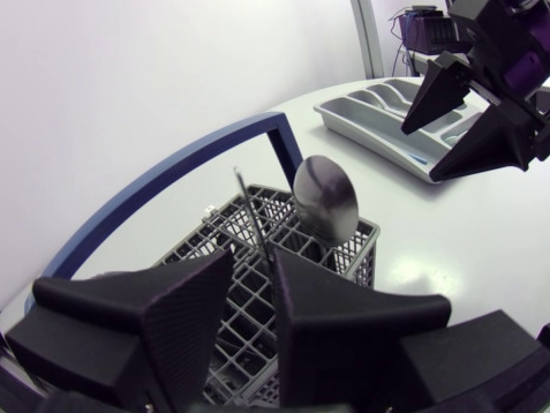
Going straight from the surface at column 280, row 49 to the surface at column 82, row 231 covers 90.4 centimetres.
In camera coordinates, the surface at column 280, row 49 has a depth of 80.1 centimetres.
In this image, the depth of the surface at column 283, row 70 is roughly 84.1 centimetres.
